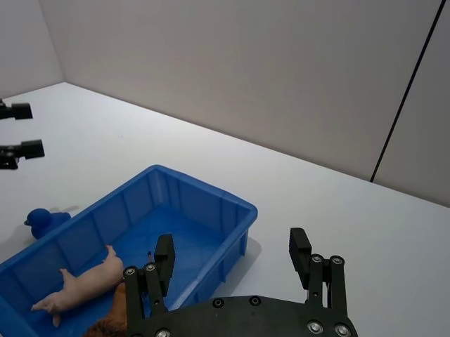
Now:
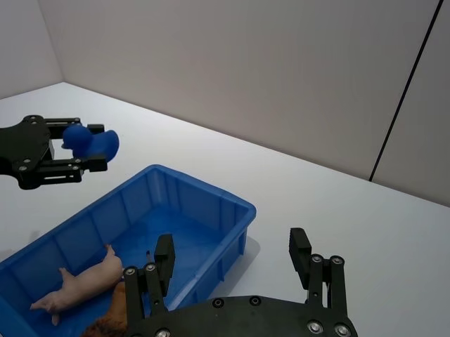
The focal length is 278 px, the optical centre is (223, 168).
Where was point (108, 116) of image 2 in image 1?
[109, 117]
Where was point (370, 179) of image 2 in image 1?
[371, 180]
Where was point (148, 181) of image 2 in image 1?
[149, 182]
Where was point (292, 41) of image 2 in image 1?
[294, 41]
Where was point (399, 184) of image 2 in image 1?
[401, 185]
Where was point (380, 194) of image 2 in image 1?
[382, 195]
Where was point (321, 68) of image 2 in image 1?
[323, 68]
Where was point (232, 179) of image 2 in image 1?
[233, 179]
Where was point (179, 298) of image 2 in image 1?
[181, 300]
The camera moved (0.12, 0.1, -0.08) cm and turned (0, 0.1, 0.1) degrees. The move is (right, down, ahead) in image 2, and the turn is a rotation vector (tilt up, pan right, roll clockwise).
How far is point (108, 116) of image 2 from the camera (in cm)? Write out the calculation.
Same point in image 1: (109, 117)
Lens distortion: small
With the camera's turn undone = (109, 117) rotated by (0, -0.1, -0.1) degrees = (108, 117)
Disparity in y = 117 - 116 = 1 px, too small to triangulate
Depth by eye ~ 72.0 cm
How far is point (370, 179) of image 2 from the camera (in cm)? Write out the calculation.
Same point in image 1: (371, 180)
Lens distortion: small
With the camera's turn undone = (371, 180) rotated by (0, -0.1, -0.1) degrees = (370, 180)
Disparity in y = 180 - 179 = 1 px, too small to triangulate
Depth by eye ~ 50.7 cm
